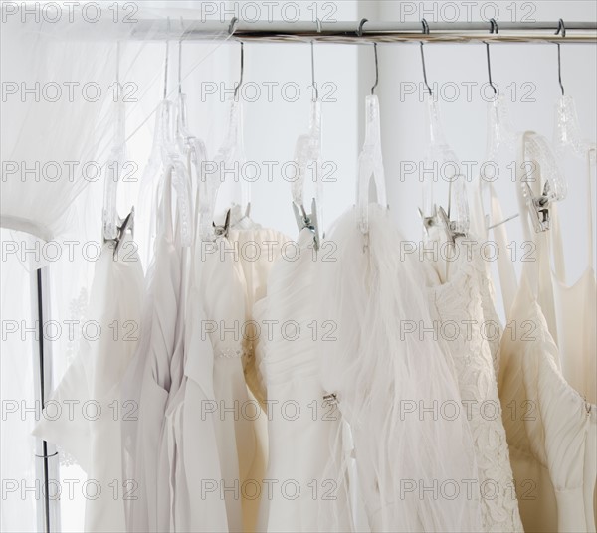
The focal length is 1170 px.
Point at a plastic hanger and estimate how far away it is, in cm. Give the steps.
Pixel: (175, 162)
Opposite edges: (169, 19), (187, 246)
Size in the image = √((187 - 169)² + (246 - 19)²) = 228 px
Real size ≈ 26.3 cm
Depth = focal length · real size / size in the image = 1170 · 26.3 / 228 = 135.0 cm
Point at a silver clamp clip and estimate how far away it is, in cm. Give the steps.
Pixel: (307, 220)
Opposite edges: (294, 202), (318, 249)
Size in the image = √((318 - 294)² + (249 - 202)²) = 53 px
Real size ≈ 6.1 cm
Depth = focal length · real size / size in the image = 1170 · 6.1 / 53 = 134.7 cm
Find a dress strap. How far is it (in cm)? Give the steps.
Pixel: (540, 239)
Opposite edges: (524, 133), (556, 342)
Size in the image = √((556 - 524)² + (342 - 133)²) = 211 px
Real size ≈ 25.6 cm
Depth = focal length · real size / size in the image = 1170 · 25.6 / 211 = 142.0 cm
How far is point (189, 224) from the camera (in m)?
1.328
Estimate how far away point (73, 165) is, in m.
1.323
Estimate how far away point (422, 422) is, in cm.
127.7
